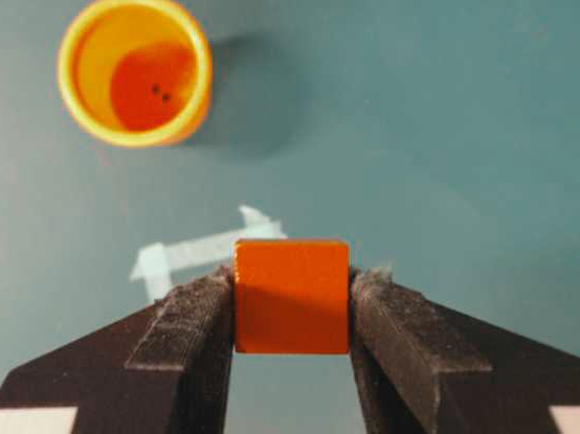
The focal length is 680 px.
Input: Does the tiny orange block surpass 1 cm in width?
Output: yep
